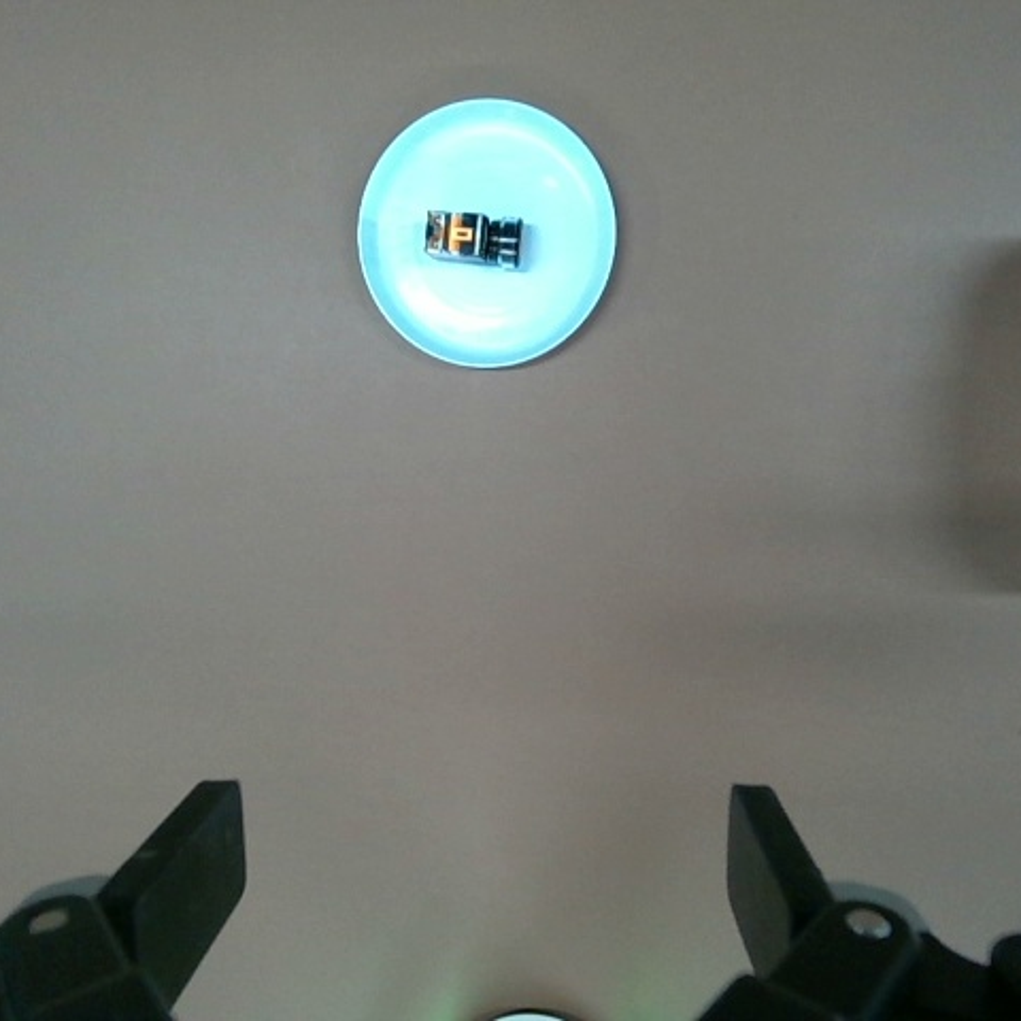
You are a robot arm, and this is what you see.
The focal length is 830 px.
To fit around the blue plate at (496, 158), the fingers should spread 18.4 centimetres.
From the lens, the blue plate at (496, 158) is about 58.6 centimetres away.
